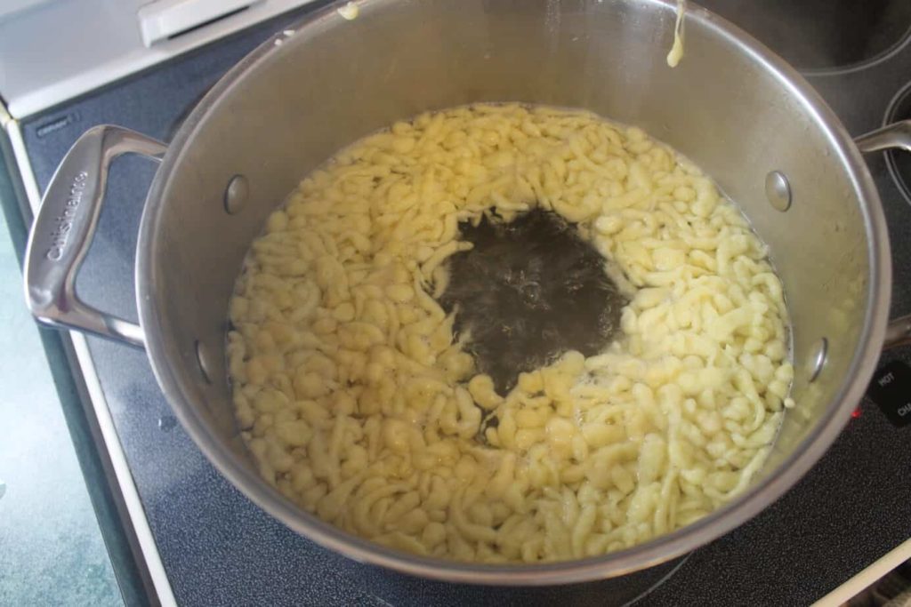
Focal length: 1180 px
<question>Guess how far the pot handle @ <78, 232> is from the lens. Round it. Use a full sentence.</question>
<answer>The camera sees the pot handle @ <78, 232> at a depth of 46 centimetres.</answer>
